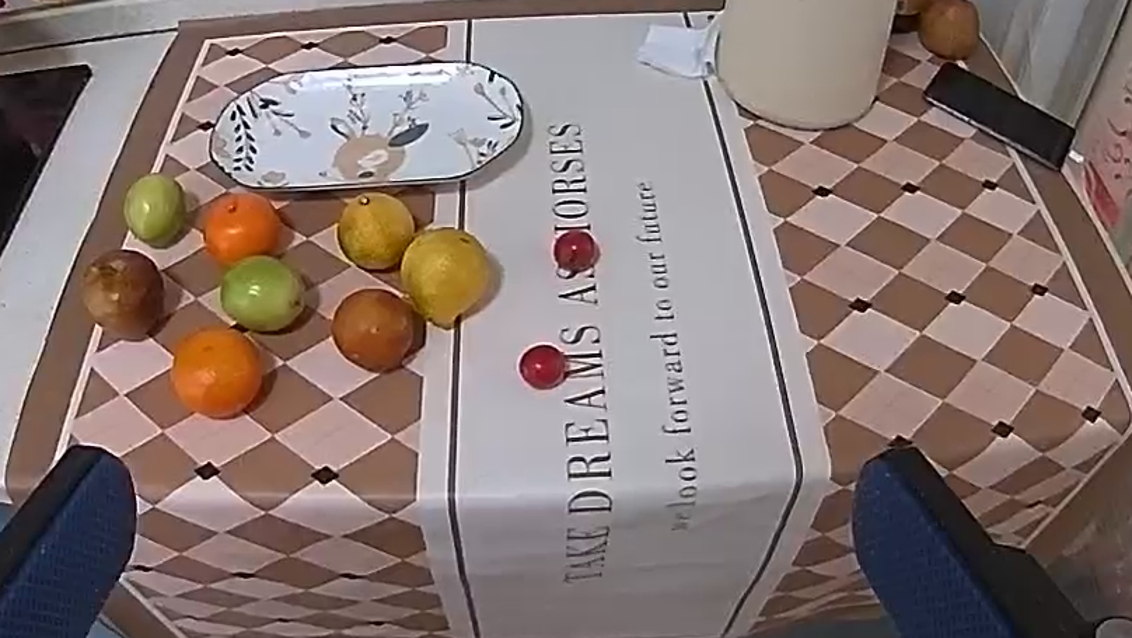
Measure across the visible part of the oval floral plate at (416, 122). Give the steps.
Real size ≈ 27.8 cm
Edge pixels: (212, 134), (523, 118)
Apparent size = √((523 − 212)² + (134 − 118)²) = 311 px
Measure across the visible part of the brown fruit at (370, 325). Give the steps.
Real size ≈ 5.8 cm
Edge pixels: (344, 299), (404, 359)
Apparent size = √((404 − 344)² + (359 − 299)²) = 85 px
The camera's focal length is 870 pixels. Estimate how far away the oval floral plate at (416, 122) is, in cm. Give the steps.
Depth = focal length × real size ÷ apparent size = 870 × 27.8 ÷ 311 = 77.8 cm
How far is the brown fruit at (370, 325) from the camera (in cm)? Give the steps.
Depth = focal length × real size ÷ apparent size = 870 × 5.8 ÷ 85 = 59.4 cm
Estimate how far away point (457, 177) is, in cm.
70.6
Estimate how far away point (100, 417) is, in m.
0.576
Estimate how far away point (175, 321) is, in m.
0.636
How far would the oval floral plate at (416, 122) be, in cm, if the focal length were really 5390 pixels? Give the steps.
Depth = focal length × real size ÷ apparent size = 5390 × 27.8 ÷ 311 = 481.8 cm
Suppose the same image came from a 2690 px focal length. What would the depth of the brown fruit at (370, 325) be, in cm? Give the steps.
Depth = focal length × real size ÷ apparent size = 2690 × 5.8 ÷ 85 = 183.6 cm
